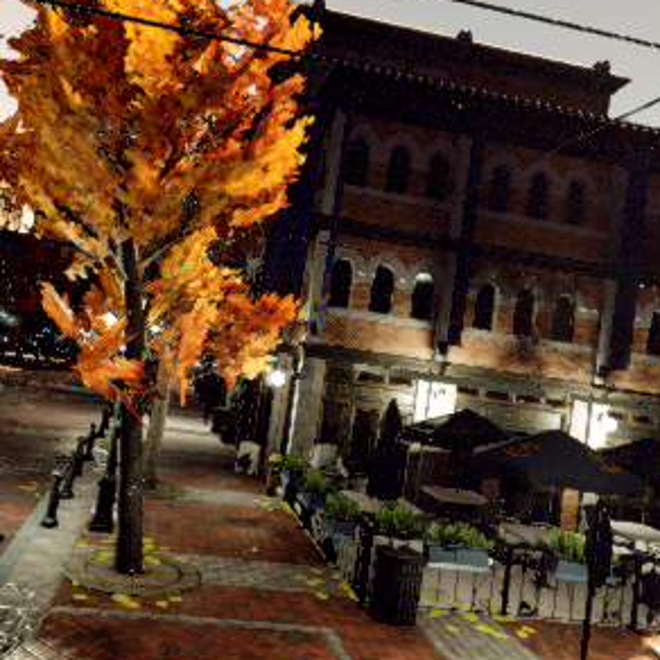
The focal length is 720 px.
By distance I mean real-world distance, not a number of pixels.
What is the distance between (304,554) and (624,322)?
949cm

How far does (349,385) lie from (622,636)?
25.0 feet

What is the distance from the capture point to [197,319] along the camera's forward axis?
8.41m

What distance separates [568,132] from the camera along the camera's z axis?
17.6 metres

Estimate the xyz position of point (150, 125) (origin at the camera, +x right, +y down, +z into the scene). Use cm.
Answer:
(-209, -239, 815)

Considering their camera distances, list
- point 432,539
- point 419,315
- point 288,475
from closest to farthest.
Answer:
point 432,539
point 288,475
point 419,315

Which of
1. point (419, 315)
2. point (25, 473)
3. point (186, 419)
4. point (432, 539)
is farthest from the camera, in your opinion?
point (186, 419)

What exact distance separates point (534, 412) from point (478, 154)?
244 inches

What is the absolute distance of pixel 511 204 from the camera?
1724 centimetres

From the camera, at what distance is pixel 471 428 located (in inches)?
575

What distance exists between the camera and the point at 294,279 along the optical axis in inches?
631

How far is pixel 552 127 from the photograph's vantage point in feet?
57.3

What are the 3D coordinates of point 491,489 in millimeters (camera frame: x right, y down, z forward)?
(4769, 4681, 22255)

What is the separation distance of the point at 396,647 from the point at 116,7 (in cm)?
810

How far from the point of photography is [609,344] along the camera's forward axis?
57.8 feet

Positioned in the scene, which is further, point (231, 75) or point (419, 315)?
point (419, 315)

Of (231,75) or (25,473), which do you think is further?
(25,473)

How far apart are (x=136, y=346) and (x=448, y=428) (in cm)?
722

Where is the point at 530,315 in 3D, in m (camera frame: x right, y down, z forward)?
(4.71, -0.42, 17.51)

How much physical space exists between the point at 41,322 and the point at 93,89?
51.1 metres

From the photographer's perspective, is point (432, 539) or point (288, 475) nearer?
point (432, 539)

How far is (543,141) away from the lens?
1729 cm

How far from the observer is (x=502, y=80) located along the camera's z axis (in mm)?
24586
